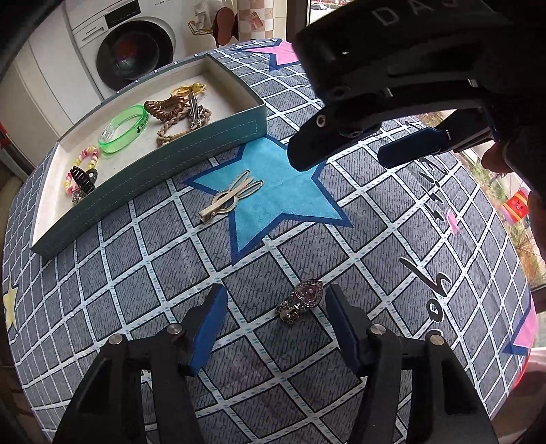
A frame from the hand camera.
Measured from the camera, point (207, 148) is 16.3 centimetres away.
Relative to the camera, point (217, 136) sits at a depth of 15.8 centimetres.
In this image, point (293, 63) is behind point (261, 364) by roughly 14.6 centimetres.
